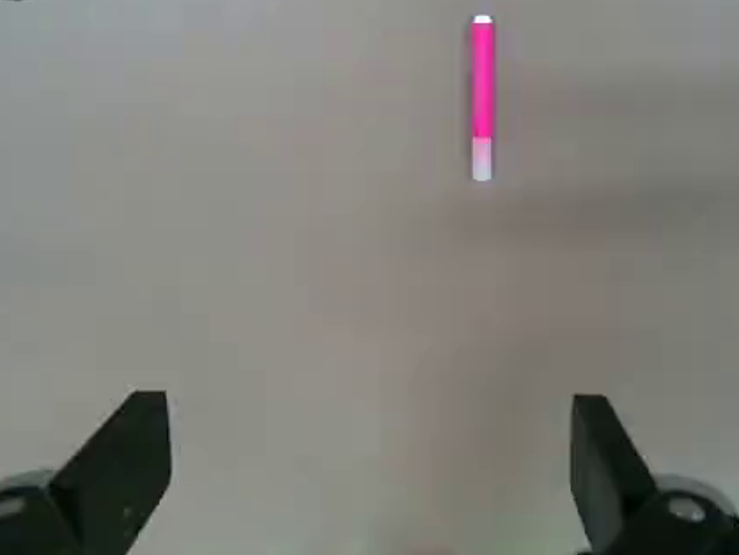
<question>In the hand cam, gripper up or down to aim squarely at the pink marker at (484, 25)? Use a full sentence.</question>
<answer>In the wrist camera image, pointing straight at the pink marker at (484, 25) requires the gripper to move up.</answer>
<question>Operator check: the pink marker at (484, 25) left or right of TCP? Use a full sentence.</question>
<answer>The pink marker at (484, 25) lies to the gripper's right.</answer>
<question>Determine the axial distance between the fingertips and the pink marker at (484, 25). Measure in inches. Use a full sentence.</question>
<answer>The along-axis distance from the fingertips to the pink marker at (484, 25) works out to 15.9 inches.</answer>
